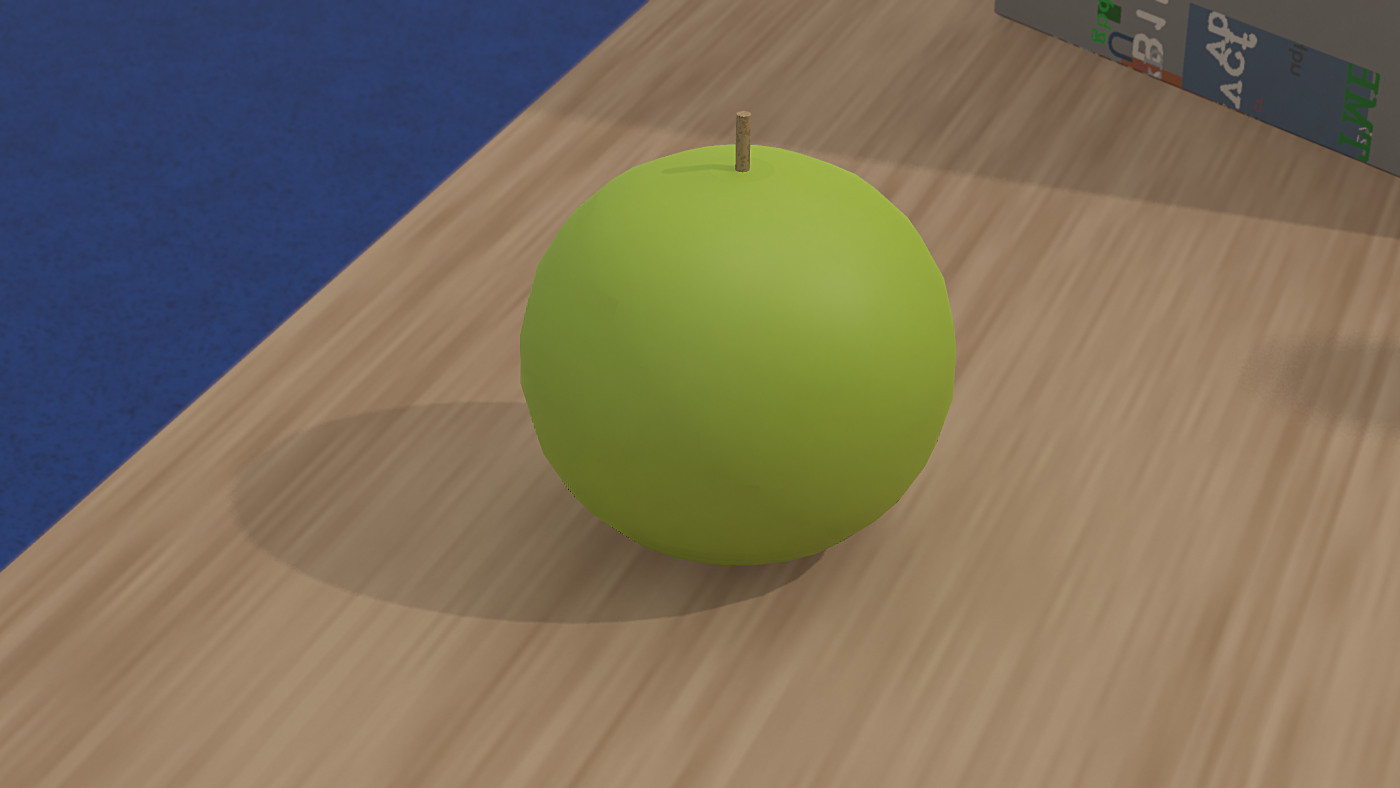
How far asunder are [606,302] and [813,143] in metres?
0.216

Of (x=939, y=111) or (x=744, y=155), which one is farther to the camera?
(x=939, y=111)

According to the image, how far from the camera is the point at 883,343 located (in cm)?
47.0

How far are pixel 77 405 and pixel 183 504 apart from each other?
204.4 centimetres

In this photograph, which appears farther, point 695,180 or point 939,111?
point 939,111

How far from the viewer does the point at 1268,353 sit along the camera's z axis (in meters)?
0.582

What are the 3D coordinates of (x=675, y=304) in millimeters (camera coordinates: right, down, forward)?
(-4, -15, 464)

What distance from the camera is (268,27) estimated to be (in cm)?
335.9

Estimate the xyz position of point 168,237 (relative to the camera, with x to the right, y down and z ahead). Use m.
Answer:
(-0.532, -0.157, 2.830)

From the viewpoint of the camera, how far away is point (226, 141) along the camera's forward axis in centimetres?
305.0

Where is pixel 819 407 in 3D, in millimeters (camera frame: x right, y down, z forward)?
(20, 2, 465)

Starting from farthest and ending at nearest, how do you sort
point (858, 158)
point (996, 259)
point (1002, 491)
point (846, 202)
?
point (858, 158) → point (996, 259) → point (1002, 491) → point (846, 202)

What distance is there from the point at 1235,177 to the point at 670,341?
0.242m

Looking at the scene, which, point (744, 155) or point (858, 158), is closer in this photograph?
point (744, 155)

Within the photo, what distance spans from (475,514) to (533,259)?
111 millimetres

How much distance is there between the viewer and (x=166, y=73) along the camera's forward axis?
126.88 inches

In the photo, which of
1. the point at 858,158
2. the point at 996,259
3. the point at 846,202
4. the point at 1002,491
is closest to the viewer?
the point at 846,202

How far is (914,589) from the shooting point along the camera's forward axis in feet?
1.636

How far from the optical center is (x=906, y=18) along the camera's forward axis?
2.474 feet

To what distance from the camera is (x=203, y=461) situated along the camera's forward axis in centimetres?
53.5

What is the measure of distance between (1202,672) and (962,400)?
0.102m

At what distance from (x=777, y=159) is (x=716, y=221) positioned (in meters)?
0.025

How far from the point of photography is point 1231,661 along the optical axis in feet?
1.574
